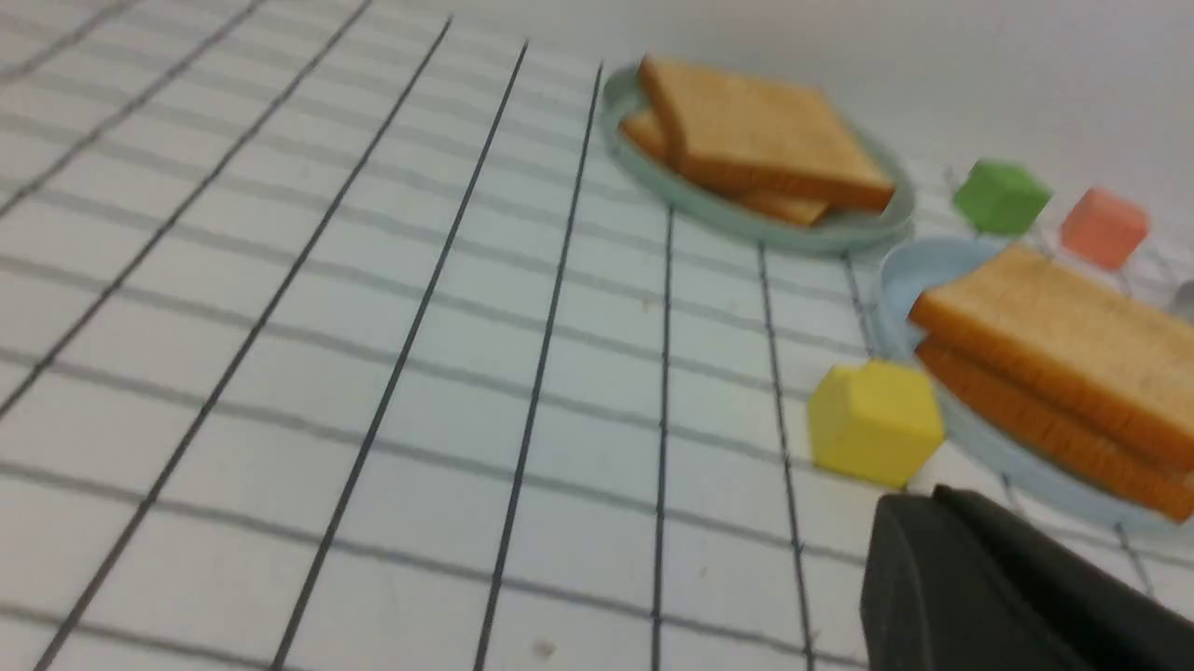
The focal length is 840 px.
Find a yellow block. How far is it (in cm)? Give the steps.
Location: (871, 422)
Endpoints: (809, 402), (943, 440)
Span in the image = √((943 − 809)² + (440 − 402)²) = 139 px
Real span ≈ 5.2 cm
Distance from the camera = focal length × real span ÷ span in the image = 840 × 5.2 ÷ 139 = 31.4 cm
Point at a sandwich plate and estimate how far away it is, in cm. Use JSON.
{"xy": [896, 280], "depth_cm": 42.6}
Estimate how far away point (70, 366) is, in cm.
25.6
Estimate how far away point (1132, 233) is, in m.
0.509
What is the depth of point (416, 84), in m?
0.451
